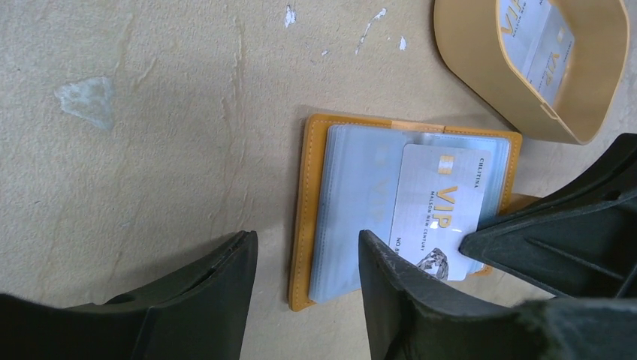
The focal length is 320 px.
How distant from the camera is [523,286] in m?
0.343

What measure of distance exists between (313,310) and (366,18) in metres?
0.161

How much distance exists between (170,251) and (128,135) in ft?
0.163

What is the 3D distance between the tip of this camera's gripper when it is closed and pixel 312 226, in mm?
18

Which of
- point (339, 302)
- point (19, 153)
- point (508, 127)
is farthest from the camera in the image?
point (508, 127)

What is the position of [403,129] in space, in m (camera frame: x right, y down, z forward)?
(0.045, -0.030, 0.183)

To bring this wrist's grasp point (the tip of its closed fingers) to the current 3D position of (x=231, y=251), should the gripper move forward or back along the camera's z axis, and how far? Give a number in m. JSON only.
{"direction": "back", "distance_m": 0.037}

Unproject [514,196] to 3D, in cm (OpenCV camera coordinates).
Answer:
(14.1, 1.0, 23.6)

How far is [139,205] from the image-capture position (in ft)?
0.405

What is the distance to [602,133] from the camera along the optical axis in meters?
0.382

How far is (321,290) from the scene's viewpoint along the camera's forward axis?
0.172 metres

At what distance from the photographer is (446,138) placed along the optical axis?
0.189m

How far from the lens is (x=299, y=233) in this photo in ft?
0.535

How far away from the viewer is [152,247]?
129 millimetres

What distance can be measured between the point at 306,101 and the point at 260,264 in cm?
8.2

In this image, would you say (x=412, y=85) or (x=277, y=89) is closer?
(x=277, y=89)

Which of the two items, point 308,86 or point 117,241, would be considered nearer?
point 117,241

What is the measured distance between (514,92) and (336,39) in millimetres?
114

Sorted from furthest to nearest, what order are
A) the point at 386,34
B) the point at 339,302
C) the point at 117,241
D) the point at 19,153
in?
1. the point at 339,302
2. the point at 386,34
3. the point at 117,241
4. the point at 19,153

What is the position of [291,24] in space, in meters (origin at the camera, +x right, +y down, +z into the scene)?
(-0.014, -0.070, 0.142)

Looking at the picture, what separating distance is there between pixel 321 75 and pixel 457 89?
0.108 m

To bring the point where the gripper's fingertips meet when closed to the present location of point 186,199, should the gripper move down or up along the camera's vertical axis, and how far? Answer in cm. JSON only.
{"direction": "up", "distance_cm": 1.8}

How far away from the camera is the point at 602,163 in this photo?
0.193m

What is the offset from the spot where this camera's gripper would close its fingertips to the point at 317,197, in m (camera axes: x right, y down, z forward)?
(0.005, -0.018, 0.015)

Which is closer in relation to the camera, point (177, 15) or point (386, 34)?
point (177, 15)

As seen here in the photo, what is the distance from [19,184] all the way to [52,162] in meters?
0.011

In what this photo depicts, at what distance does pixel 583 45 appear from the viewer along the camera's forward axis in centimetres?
26.8
